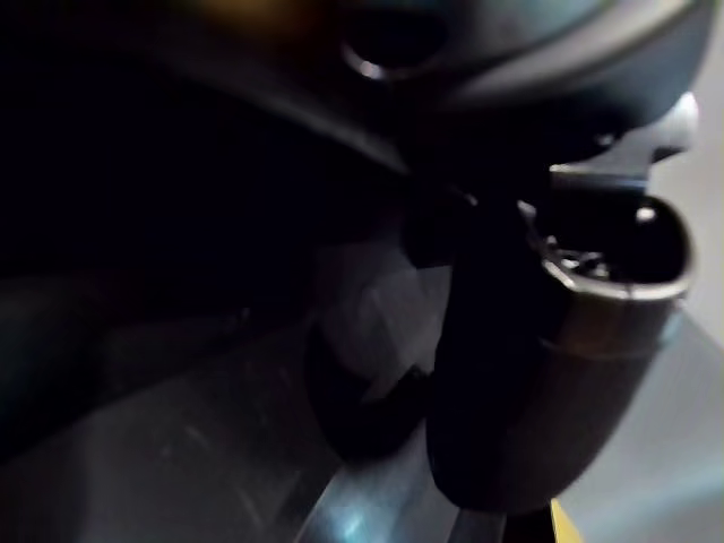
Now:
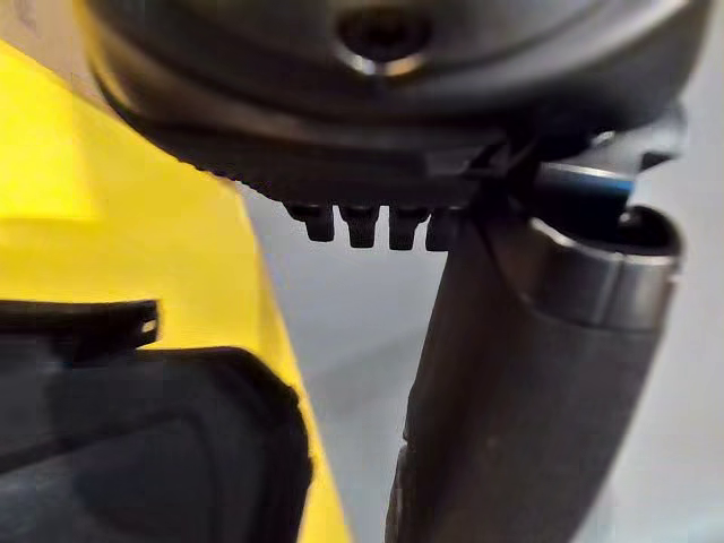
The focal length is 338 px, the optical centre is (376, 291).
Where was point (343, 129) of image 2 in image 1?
moved
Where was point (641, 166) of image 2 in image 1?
on the gripper
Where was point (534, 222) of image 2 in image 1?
on the gripper
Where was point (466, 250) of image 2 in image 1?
on the gripper
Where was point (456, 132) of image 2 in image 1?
on the gripper
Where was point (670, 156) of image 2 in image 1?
on the gripper
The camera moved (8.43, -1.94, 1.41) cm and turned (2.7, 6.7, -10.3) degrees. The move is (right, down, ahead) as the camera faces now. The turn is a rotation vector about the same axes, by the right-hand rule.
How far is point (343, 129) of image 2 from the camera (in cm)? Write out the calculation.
Match in image 1: it moved, so can't triangulate
Depth by eye ≈ 4.9 cm
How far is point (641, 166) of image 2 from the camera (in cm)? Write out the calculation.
Match in image 1: it moves with the camera, so can't triangulate
Depth by eye ≈ 5.0 cm
